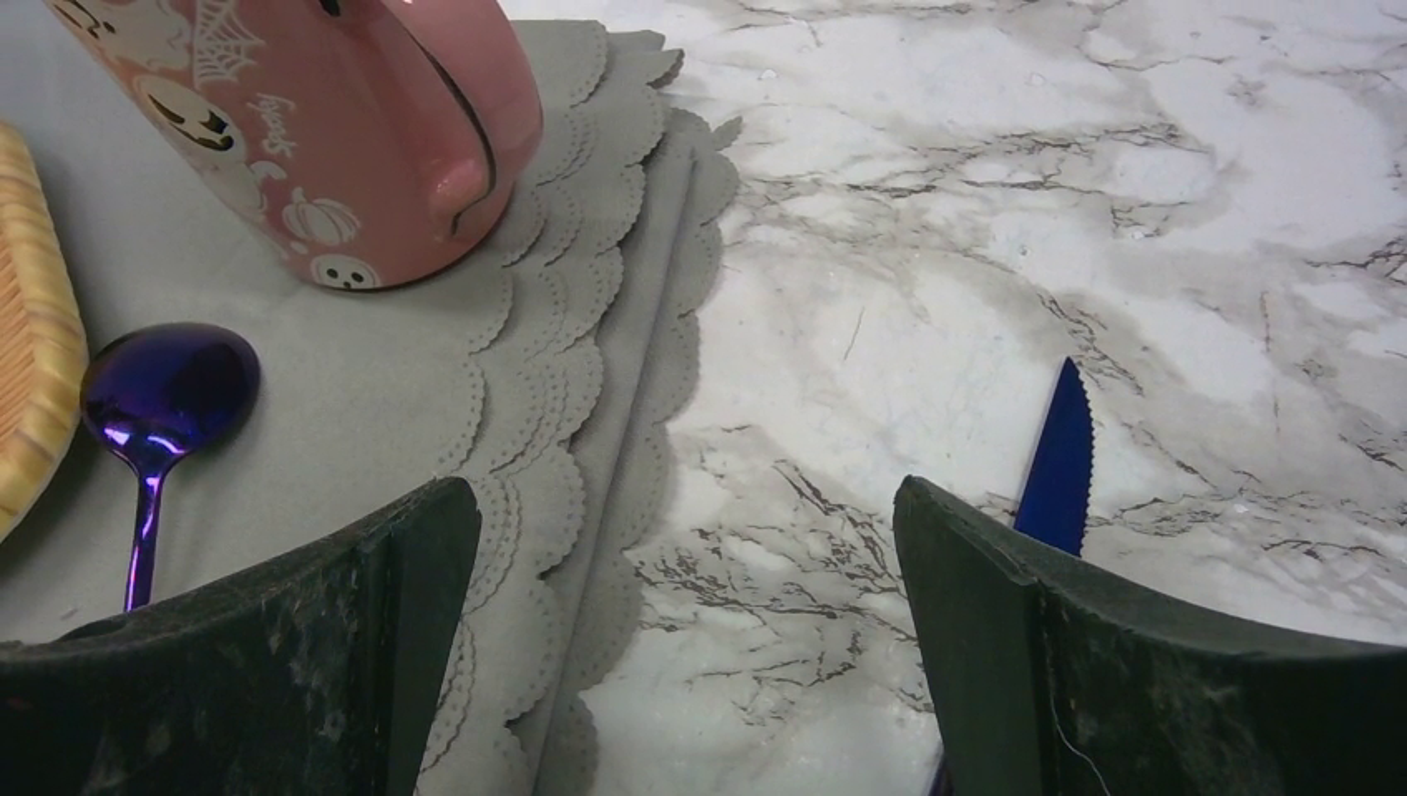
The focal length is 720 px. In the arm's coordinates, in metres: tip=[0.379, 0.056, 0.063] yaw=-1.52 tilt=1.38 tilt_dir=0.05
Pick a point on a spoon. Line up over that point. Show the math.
Spoon: pixel (173, 373)
Spot straight below the gripper: (690, 563)
Gap right in the image ≈ -0.144 m
Gap up in the image ≈ 0.047 m
Image right, in the arm's axes = (cos(yaw), sin(yaw)) = (cos(-1.52), sin(-1.52)) = (0.051, -0.999)
Image up, in the arm's axes = (-sin(yaw), cos(yaw)) = (0.999, 0.051)
Move = gap right · image right + gap up · image up = -0.144 · (0.051, -0.999) + 0.047 · (0.999, 0.051) = (0.040, 0.146) m
Target = tip + move = (0.379, 0.056) + (0.040, 0.146) = (0.419, 0.202) m
Distance to move = √(0.040² + 0.146²) = 0.151 m
Lined up to begin with (within 0.02 m)? 0.151 ≥ 0.02, so no
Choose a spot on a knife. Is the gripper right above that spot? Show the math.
Knife: pixel (1052, 509)
Spot straight below the gripper: (690, 563)
Gap right in the image ≈ 0.098 m
Gap up in the image ≈ 0.013 m
Image right, in the arm's axes = (cos(yaw), sin(yaw)) = (cos(-1.52), sin(-1.52)) = (0.051, -0.999)
Image up, in the arm's axes = (-sin(yaw), cos(yaw)) = (0.999, 0.051)
Move = gap right · image right + gap up · image up = 0.098 · (0.051, -0.999) + 0.013 · (0.999, 0.051) = (0.018, -0.097) m
Target = tip + move = (0.379, 0.056) + (0.018, -0.097) = (0.397, -0.041) m
Distance to move = √(0.018² + (-0.097)²) = 0.099 m
Lined up (within 0.02 m)? 0.099 ≥ 0.02, so no
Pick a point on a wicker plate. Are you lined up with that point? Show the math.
Wicker plate: pixel (42, 327)
Spot straight below the gripper: (690, 563)
Gap right in the image ≈ -0.178 m
Gap up in the image ≈ 0.057 m
Image right, in the arm's axes = (cos(yaw), sin(yaw)) = (cos(-1.52), sin(-1.52)) = (0.051, -0.999)
Image up, in the arm's axes = (-sin(yaw), cos(yaw)) = (0.999, 0.051)
Move = gap right · image right + gap up · image up = -0.178 · (0.051, -0.999) + 0.057 · (0.999, 0.051) = (0.048, 0.181) m
Target = tip + move = (0.379, 0.056) + (0.048, 0.181) = (0.427, 0.237) m
Distance to move = √(0.048² + 0.181²) = 0.187 m
Lined up (within 0.02 m)? 0.187 ≥ 0.02, so no
